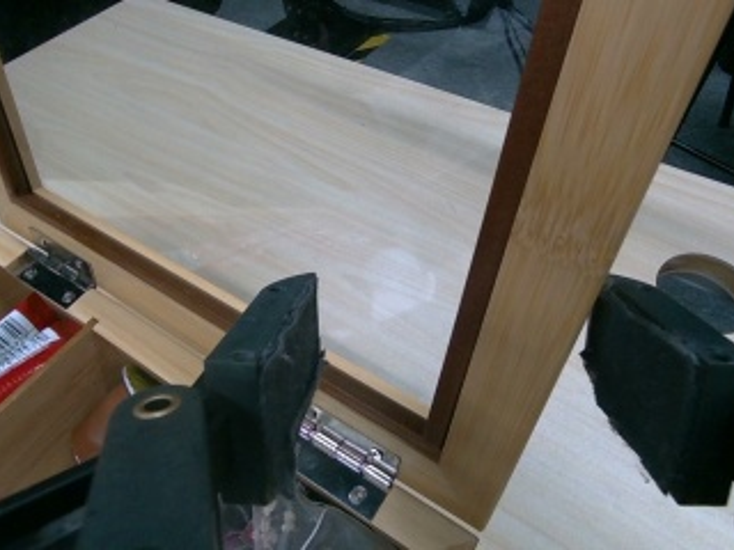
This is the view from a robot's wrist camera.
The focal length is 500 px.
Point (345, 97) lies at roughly 369 mm from the camera.
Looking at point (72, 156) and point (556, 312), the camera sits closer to point (556, 312).
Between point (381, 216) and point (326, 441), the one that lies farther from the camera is point (381, 216).
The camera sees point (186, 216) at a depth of 316 mm.
